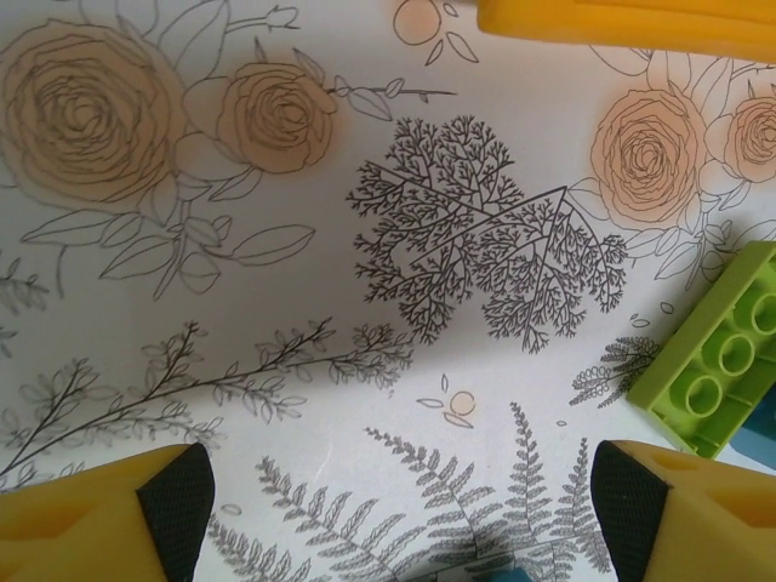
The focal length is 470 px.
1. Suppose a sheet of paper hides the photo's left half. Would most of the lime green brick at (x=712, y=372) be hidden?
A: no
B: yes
A
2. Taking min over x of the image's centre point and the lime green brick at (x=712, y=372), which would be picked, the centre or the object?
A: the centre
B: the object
A
